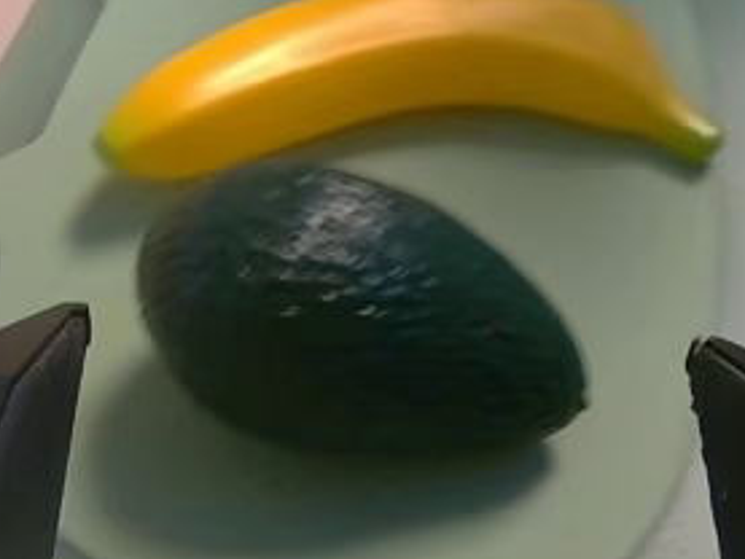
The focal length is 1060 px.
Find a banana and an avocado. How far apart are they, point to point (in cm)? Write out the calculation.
Banana: pixel (458, 36), depth ≈ 27.7 cm
Avocado: pixel (321, 305), depth ≈ 19.2 cm
Offset in the image plane ≈ 8.0 cm
Depth offset = 27.7 − 19.2 = 8.5 cm
Distance = √(offset in the image plane² + depth offset²) = √(8.0² + 8.5²) = 11.7 cm
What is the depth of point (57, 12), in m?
0.325
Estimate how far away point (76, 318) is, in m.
0.121
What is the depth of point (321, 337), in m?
0.192
